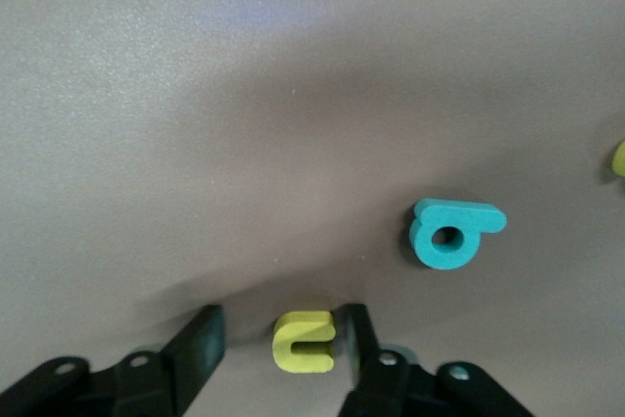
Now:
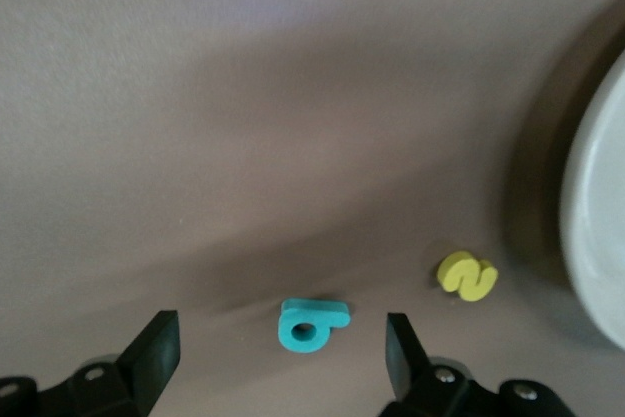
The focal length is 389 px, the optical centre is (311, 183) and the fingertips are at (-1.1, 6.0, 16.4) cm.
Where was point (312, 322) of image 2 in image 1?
[458, 226]
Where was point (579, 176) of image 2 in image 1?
out of view
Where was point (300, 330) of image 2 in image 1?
[443, 237]
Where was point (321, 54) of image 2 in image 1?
out of view
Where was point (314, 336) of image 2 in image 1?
[461, 245]
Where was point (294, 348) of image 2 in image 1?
[437, 263]
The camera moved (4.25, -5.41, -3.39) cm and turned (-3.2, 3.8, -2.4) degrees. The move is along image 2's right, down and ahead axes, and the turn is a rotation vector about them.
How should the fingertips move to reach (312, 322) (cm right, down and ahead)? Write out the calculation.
Match in image 1: (458, 226)
Lens distortion: small
Without the rotation = (458, 226) rotated by (3.2, -3.8, 2.4) degrees = (427, 209)
Disparity in x = 427 - 312 = 115 px
Pixels from centre = 427 - 311 = 116 px
Depth = (focal length * move right - pixels from centre * move ahead) / disparity = (389 * 4.25 - 116 * (-3.39)) / 115 = (1653.25 - (-393.24)) / 115 = 2046.49 / 115 = 17.8 cm
Right of the camera = (x - centre x) * depth / focal length = (312 - 311) * 17.8 / 389 = 0.0 cm
Down from the camera = (y - centre y) * depth / focal length = (322 - 183) * 17.8 / 389 = 6.4 cm
From the fingertips = (right, down, depth) - fingertips = (0.0, 6.4, 17.8) - (-1.1, 6.0, 16.4) = (1.1, 0.4, 1.4) cm
Between the fingers? maybe
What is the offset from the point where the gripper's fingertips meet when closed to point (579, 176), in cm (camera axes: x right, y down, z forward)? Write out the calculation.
Match in image 1: out of view, so can't triangulate
Estimated depth ~ 14.5 cm
Right of the camera = (x - centre x) * depth / focal length = (579 - 311) * 14.5 / 389 = 10.0 cm
Down from the camera = (y - centre y) * depth / focal length = (176 - 183) * 14.5 / 389 = -0.3 cm
From the fingertips = (right, down, depth) - fingertips = (10.0, -0.3, 14.5) - (-1.1, 6.0, 16.4) = (11.1, -6.3, -1.9) cm
Between the fingers? no
